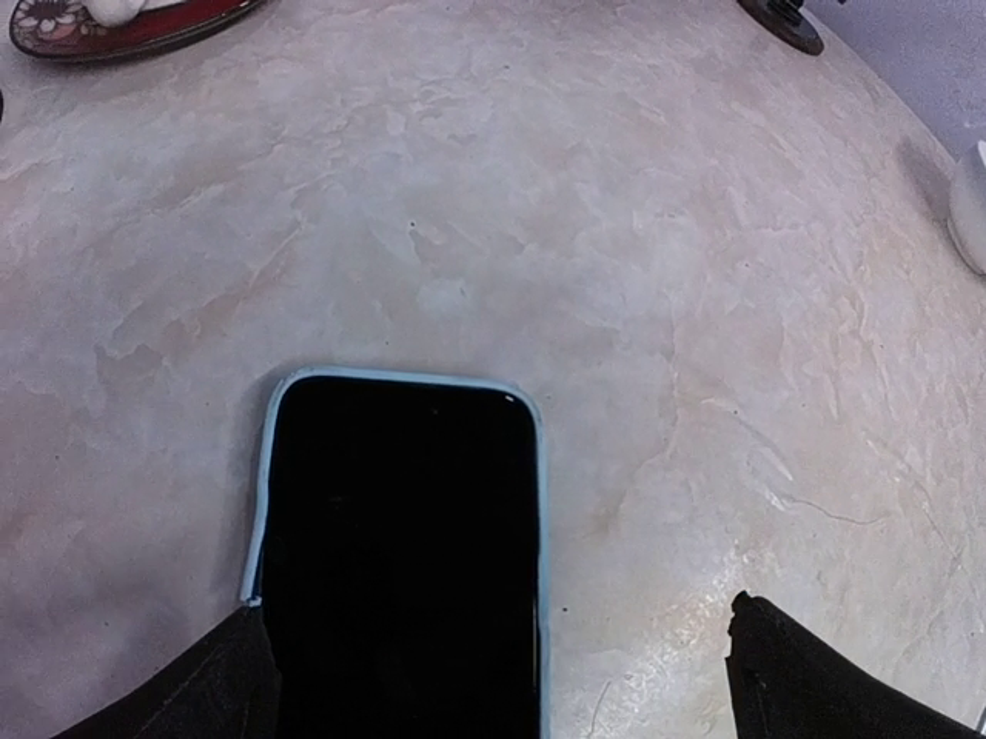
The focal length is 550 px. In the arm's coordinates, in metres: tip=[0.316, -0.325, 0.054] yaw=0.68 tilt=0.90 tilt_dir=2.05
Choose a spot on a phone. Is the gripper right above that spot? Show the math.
Phone: pixel (402, 562)
Going straight down, the gripper lands at: (463, 629)
Gap right in the image ≈ -0.015 m
Gap up in the image ≈ 0.018 m
Image right, in the arm's axes = (cos(yaw), sin(yaw)) = (cos(0.68), sin(0.68)) = (0.778, 0.629)
Image up, in the arm's axes = (-sin(yaw), cos(yaw)) = (-0.629, 0.778)
Move = gap right · image right + gap up · image up = -0.015 · (0.778, 0.629) + 0.018 · (-0.629, 0.778) = (-0.023, 0.005) m
Target = tip + move = (0.316, -0.325) + (-0.023, 0.005) = (0.293, -0.320) m
Distance to move = √((-0.023)² + 0.005²) = 0.024 m
Lined up (within 0.02 m)? 0.024 ≥ 0.02, so no
